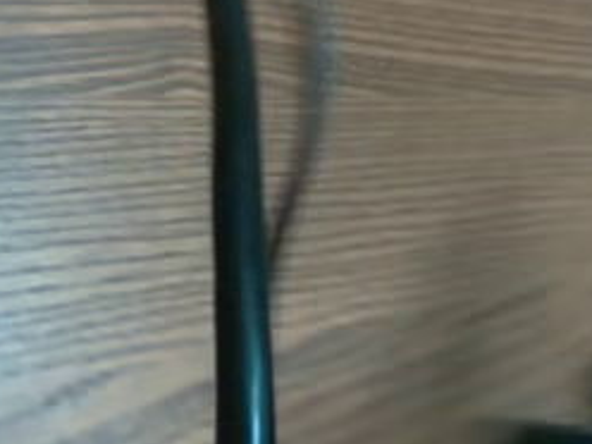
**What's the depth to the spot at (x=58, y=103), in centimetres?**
22.2 cm

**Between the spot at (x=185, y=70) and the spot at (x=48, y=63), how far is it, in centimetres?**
4.4 cm

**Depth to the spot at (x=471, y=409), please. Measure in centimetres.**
28.6 cm

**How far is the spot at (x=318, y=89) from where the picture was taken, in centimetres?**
27.8 cm

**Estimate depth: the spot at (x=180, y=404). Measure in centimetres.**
22.2 cm

